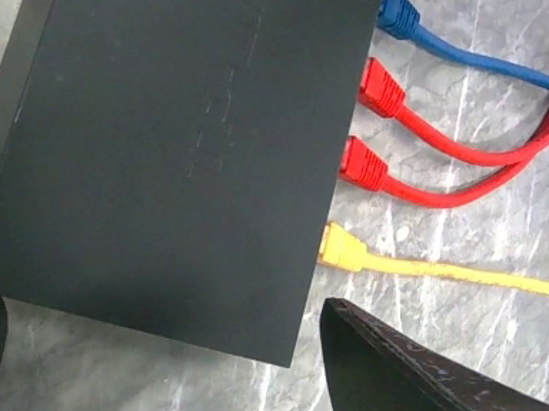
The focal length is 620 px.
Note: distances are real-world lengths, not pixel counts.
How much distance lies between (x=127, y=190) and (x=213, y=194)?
0.026 metres

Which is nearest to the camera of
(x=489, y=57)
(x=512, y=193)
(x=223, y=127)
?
(x=223, y=127)

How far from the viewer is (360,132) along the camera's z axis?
0.241 metres

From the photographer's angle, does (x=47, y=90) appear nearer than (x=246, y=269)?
Yes

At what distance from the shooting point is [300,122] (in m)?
0.181

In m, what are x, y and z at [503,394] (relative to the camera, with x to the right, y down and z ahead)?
(0.033, 0.027, 0.093)

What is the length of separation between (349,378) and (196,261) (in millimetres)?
50

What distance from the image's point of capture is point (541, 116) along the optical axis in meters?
0.341

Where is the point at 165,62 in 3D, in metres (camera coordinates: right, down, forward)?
(-0.027, -0.034, 0.148)

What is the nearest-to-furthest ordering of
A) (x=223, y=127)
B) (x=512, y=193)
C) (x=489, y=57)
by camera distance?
(x=223, y=127)
(x=489, y=57)
(x=512, y=193)

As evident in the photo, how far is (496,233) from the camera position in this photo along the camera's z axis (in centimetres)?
31.3

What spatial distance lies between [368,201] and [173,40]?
0.118 m

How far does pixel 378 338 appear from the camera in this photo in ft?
0.378

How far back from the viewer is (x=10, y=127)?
122 mm

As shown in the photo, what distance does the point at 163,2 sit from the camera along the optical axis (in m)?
0.147

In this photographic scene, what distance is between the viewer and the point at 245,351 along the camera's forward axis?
168mm

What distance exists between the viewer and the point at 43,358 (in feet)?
0.502

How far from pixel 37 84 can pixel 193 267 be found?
5.9 centimetres

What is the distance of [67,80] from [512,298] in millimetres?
264

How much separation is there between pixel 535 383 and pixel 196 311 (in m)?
0.257

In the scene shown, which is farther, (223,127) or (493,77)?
(493,77)

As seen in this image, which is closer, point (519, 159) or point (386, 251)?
point (386, 251)

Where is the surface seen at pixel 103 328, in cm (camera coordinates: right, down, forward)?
(-4.8, 3.4, 16.6)
